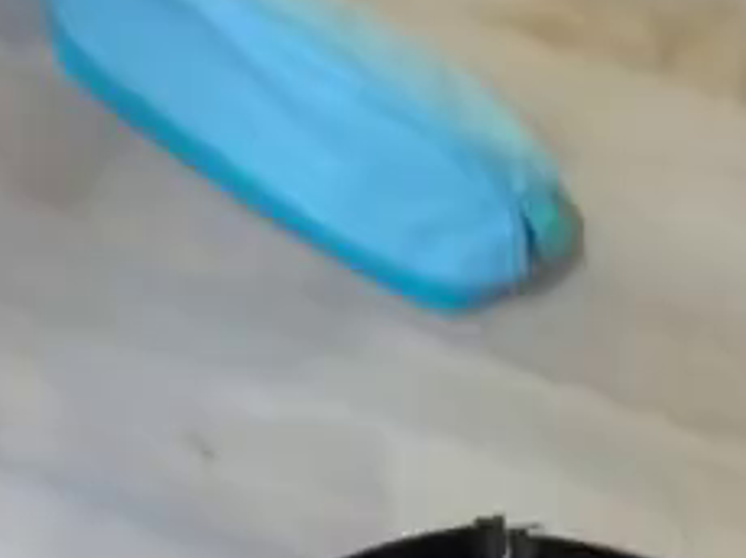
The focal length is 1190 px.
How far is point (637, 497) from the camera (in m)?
0.483
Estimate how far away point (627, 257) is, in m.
0.497
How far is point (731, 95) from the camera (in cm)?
50.3
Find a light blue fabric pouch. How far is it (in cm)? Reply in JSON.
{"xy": [338, 128], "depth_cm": 43.3}
